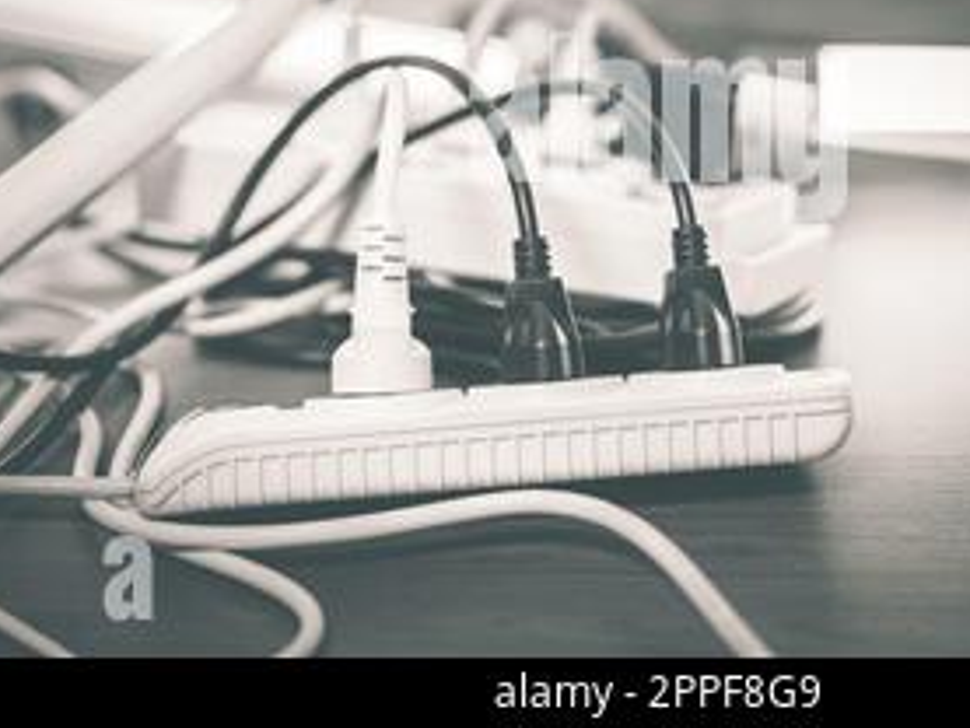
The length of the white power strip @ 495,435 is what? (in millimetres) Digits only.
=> 239
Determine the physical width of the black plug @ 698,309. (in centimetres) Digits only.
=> 2.6
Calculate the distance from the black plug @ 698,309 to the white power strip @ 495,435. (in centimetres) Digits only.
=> 10.5
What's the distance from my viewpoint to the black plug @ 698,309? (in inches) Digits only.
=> 38.3
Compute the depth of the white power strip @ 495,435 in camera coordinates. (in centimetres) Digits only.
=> 90.4
